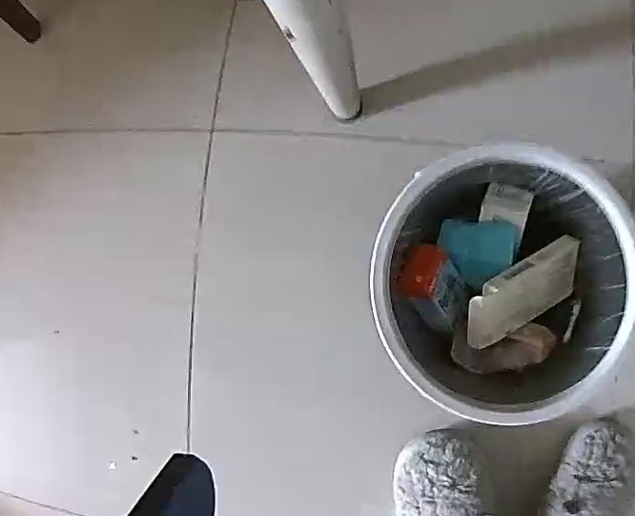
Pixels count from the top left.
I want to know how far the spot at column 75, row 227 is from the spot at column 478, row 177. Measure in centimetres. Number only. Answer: 59.3
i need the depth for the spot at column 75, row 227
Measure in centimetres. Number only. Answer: 82.6
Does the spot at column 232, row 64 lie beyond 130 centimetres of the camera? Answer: Nope.
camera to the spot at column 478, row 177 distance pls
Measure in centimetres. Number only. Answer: 52.3
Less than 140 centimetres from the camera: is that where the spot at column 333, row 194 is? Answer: Yep.
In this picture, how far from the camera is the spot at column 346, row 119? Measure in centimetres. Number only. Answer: 76.4
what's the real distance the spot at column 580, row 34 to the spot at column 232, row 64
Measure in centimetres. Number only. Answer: 49.5
